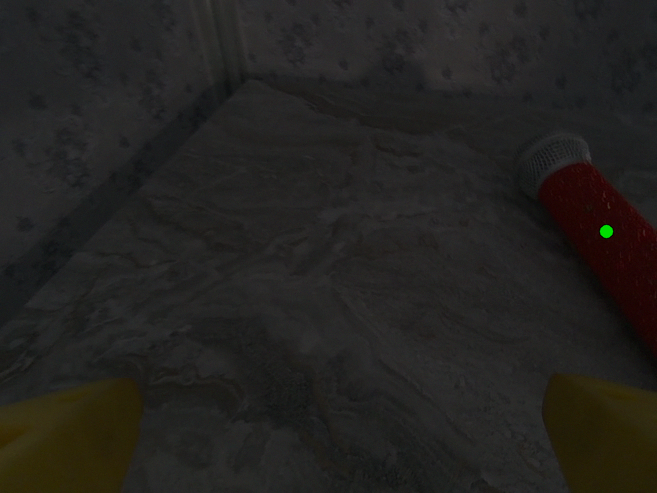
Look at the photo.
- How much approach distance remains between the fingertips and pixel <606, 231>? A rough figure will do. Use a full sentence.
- The forward offset of pixel <606, 231> from the gripper's fingertips along the tool axis is 0.14 m.
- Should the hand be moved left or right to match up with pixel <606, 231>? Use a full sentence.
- To bring the tool in line with pixel <606, 231>, nudge it right.
